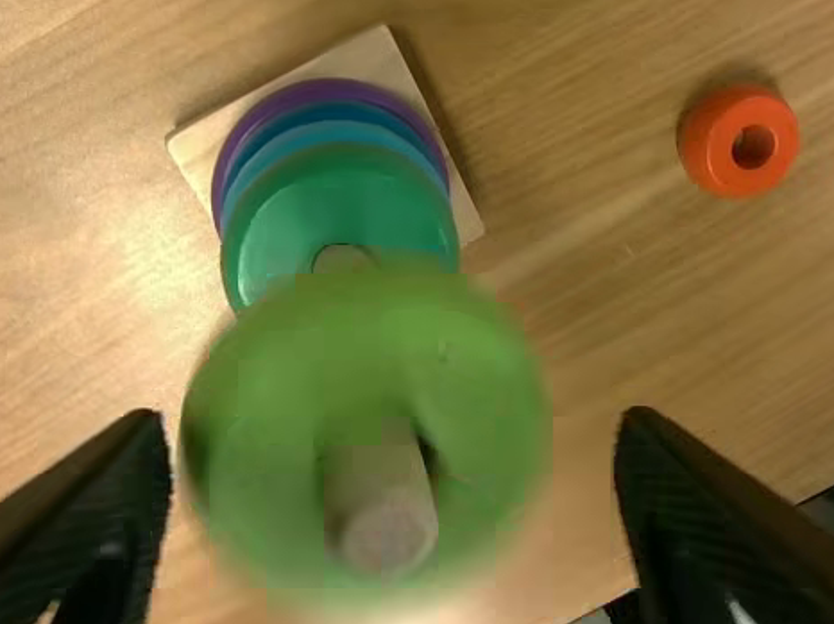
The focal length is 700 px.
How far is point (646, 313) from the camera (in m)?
0.30
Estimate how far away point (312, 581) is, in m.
0.08
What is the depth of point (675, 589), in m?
0.07
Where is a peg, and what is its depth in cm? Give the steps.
Position in the image: (385, 530)
Edges: (377, 442), (383, 578)
Size in the image = sqrt((383 - 377)^2 + (578 - 442)^2) = 136 px
Physical size ≈ 1.6 cm
Distance from the camera = focal length * physical size / size in the image = 700 * 1.6 / 136 = 8.2 cm
